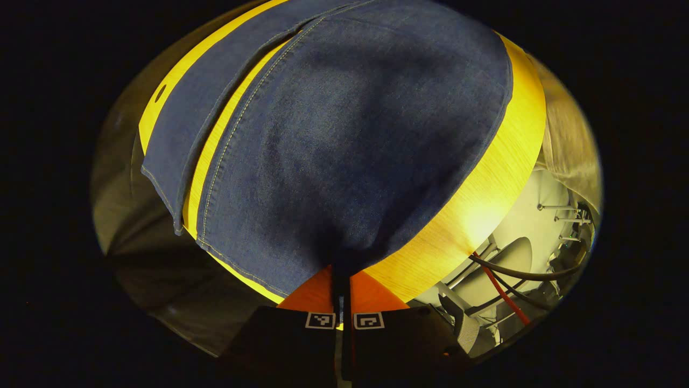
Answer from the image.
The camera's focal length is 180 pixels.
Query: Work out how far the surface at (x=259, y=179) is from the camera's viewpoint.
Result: 13.0 centimetres
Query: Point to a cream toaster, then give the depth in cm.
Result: cream toaster not found
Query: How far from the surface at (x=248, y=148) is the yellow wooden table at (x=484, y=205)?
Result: 21.7 centimetres
